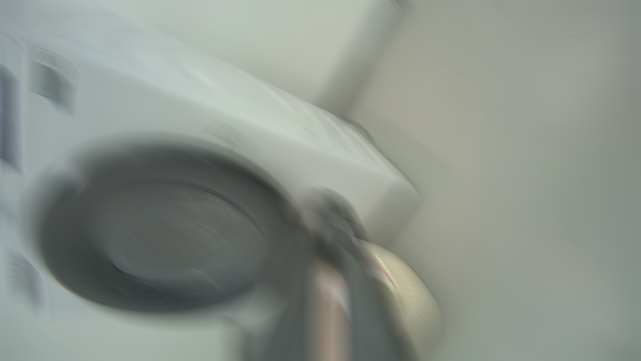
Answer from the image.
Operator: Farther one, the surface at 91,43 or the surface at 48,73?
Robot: the surface at 91,43
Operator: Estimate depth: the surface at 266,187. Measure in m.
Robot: approximately 0.357 metres
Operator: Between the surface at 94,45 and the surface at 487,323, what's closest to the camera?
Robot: the surface at 94,45
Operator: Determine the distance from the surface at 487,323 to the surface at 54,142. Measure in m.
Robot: approximately 0.652 metres
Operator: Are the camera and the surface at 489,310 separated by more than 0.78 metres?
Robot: no
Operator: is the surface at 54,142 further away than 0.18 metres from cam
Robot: yes
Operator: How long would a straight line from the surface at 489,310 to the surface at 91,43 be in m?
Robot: approximately 0.673 metres
